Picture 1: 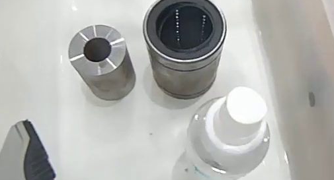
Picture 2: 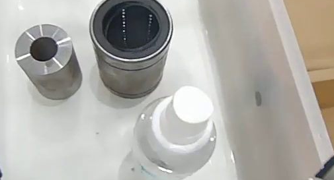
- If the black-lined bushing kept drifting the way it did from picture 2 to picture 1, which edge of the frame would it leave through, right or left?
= right
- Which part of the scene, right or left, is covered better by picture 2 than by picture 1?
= right
